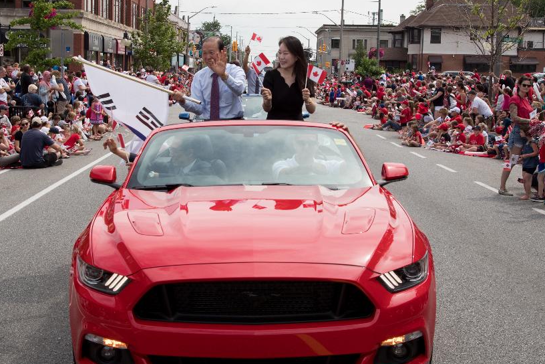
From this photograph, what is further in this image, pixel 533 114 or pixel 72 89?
pixel 72 89

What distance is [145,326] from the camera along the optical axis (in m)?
3.67

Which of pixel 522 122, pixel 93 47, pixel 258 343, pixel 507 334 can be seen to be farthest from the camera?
pixel 93 47

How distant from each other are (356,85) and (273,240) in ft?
153

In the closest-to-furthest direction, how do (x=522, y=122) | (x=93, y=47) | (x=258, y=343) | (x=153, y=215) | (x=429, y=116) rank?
(x=258, y=343) → (x=153, y=215) → (x=522, y=122) → (x=429, y=116) → (x=93, y=47)

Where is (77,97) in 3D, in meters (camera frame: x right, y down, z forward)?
(-6.81, -2.94, 27.50)

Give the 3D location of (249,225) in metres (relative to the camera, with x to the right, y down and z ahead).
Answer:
(-0.12, 0.22, 4.11)

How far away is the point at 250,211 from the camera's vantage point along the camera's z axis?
435 centimetres

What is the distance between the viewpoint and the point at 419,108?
25.2 metres

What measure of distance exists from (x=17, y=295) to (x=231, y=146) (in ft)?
7.19

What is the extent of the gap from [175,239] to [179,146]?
62.9 inches

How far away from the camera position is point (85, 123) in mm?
24506

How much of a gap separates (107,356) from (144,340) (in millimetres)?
275

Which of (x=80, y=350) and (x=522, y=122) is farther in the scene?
(x=522, y=122)

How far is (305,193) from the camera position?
15.7ft

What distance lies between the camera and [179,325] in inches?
144

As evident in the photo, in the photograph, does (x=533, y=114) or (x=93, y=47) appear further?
(x=93, y=47)

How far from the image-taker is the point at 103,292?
3.82 metres

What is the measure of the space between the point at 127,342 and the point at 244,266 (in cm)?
64

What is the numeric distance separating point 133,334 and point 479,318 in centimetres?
298

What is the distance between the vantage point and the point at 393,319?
12.4 feet

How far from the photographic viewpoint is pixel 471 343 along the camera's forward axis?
5185mm

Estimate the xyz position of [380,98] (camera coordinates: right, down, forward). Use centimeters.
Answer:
(518, -403, 3842)
